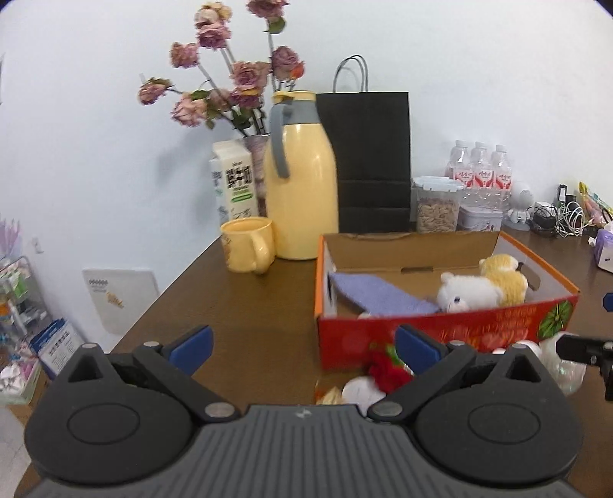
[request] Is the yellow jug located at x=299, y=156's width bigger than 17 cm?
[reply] nope
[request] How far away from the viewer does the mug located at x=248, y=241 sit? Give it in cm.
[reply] 48.1
